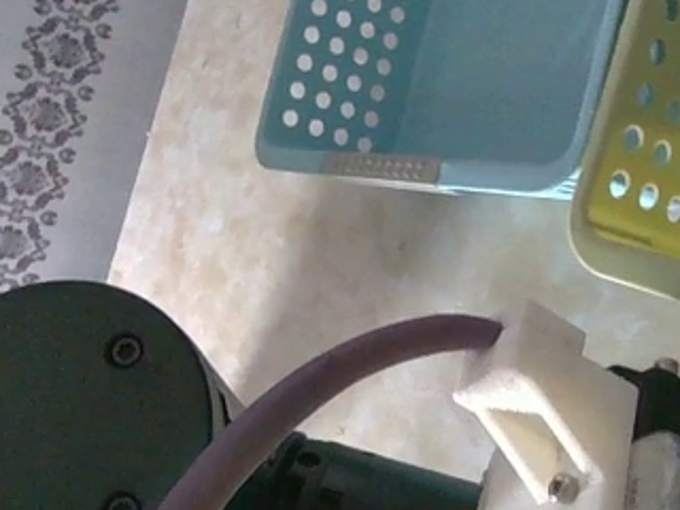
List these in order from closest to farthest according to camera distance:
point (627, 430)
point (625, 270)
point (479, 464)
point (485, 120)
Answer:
point (627, 430) < point (625, 270) < point (479, 464) < point (485, 120)

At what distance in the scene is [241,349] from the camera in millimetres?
559

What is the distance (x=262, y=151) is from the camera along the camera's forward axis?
0.420 metres

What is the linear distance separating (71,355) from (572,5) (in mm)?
310

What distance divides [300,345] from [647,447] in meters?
0.376

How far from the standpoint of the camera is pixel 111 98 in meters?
0.800

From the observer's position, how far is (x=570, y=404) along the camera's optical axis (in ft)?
0.464

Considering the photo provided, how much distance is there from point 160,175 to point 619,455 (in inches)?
24.48

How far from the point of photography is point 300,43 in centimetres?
43.2

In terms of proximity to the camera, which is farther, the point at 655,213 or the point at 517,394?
the point at 655,213

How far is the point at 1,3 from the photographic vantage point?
0.735 m

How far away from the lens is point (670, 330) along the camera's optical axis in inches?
12.34

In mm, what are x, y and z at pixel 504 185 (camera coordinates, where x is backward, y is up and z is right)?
(-282, 24, 56)

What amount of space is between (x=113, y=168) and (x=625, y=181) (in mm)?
631

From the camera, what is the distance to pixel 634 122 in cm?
26.0

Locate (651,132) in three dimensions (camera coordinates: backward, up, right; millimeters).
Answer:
(-265, 40, 102)

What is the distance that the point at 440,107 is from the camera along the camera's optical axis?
1.459 ft

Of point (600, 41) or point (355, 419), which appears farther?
point (355, 419)

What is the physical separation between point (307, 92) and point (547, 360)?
31.6 cm

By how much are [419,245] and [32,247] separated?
47.2cm

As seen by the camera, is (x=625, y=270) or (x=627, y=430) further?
(x=625, y=270)

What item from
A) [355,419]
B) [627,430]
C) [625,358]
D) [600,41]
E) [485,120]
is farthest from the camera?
[355,419]

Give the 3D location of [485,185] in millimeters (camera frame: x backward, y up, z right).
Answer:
(-290, 24, 51)
